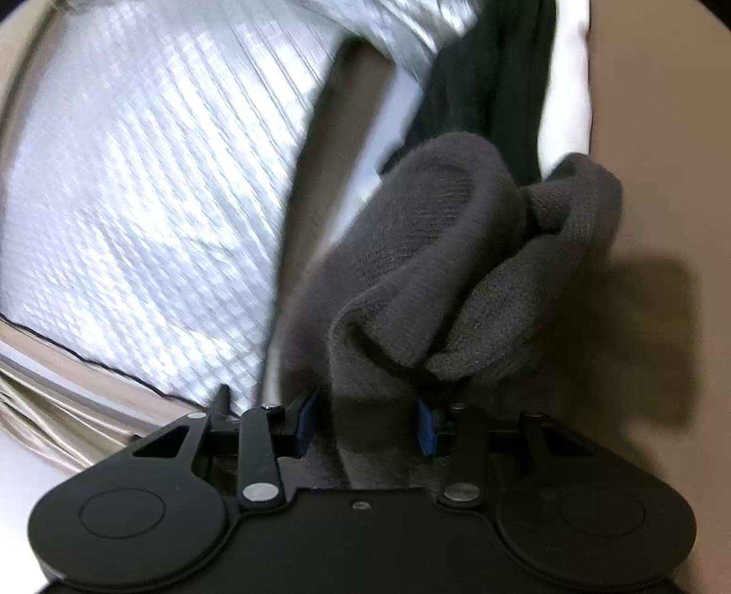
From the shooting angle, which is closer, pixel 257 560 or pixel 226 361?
pixel 257 560

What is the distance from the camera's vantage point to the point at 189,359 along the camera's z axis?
3.366ft

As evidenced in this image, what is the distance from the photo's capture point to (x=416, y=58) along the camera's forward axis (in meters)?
0.792

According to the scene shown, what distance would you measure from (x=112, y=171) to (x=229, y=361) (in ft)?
2.420

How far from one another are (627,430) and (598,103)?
0.864ft

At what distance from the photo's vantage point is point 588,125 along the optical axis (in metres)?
0.199

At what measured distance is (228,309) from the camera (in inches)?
37.95

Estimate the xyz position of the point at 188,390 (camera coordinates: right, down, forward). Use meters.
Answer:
(-0.583, 0.237, 1.061)

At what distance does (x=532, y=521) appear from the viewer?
0.047 m

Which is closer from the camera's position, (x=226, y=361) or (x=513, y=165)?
(x=513, y=165)

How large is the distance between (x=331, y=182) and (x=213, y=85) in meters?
0.458

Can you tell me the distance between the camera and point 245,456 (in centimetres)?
6.8

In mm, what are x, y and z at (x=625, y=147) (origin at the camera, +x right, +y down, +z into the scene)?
(201, -130, 171)

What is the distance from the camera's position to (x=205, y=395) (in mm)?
1063

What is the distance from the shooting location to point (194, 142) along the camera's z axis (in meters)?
0.766

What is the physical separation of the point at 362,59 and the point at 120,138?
2.577ft

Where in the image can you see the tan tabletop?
(662, 160)

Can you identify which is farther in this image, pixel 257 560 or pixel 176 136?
pixel 176 136
